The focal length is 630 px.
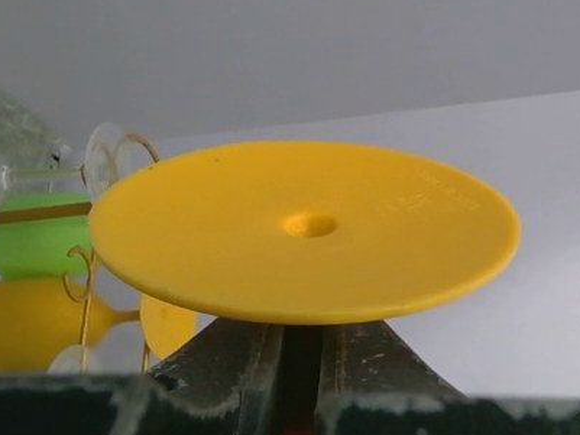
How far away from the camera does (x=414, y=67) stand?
78.8cm

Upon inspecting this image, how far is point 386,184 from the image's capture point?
0.12 metres

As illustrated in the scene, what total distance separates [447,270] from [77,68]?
2.624ft

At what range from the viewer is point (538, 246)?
79.3cm

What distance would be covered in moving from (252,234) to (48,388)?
69 mm

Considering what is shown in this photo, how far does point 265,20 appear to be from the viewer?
2.341 ft

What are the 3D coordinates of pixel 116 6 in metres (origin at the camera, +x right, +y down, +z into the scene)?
(-0.190, -0.233, 0.697)

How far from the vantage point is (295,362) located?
8.6 cm

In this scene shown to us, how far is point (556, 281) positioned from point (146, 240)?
77.3 centimetres

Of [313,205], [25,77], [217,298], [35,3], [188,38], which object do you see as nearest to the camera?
[217,298]

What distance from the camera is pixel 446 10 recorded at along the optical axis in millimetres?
684

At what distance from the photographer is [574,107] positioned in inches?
32.48

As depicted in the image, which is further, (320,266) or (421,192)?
(421,192)

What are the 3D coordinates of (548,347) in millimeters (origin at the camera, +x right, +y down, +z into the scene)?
(324, 163, 760)

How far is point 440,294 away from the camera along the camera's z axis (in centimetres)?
8.5

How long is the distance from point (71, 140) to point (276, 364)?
3.190 feet

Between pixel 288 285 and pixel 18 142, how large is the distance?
34.62 inches

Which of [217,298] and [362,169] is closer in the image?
[217,298]

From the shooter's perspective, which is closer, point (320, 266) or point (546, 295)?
point (320, 266)

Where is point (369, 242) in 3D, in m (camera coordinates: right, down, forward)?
(0.013, 0.004, 0.100)

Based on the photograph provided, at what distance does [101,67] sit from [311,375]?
79.4 cm

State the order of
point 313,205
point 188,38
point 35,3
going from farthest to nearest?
point 188,38 > point 35,3 > point 313,205

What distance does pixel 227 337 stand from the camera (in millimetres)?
95
